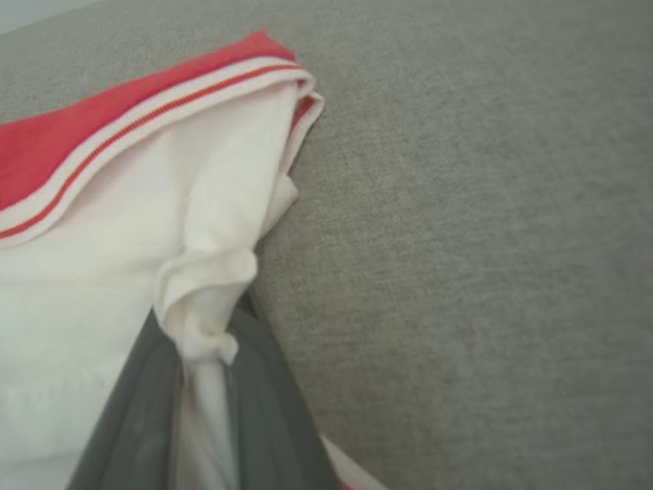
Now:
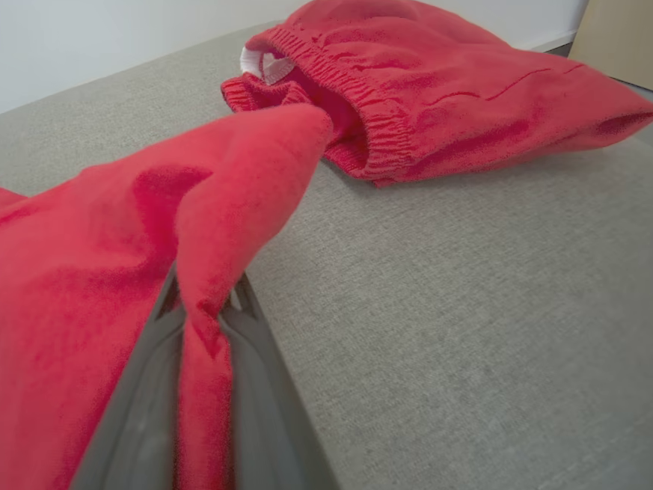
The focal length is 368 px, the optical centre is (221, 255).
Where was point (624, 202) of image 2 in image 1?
out of view
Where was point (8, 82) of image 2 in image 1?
out of view
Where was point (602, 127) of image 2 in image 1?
out of view
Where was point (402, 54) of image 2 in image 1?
out of view
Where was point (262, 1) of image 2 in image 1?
out of view
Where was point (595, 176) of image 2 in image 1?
out of view
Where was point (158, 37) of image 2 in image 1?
out of view
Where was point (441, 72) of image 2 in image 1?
out of view
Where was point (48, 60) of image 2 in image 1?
out of view
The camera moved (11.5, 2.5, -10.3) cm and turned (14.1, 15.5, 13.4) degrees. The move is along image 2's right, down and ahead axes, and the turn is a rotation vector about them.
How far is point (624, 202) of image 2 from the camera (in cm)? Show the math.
In image 1: out of view, so can't triangulate
Depth ≈ 16.6 cm
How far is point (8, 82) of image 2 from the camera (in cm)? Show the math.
In image 1: out of view, so can't triangulate
Depth ≈ 53.4 cm
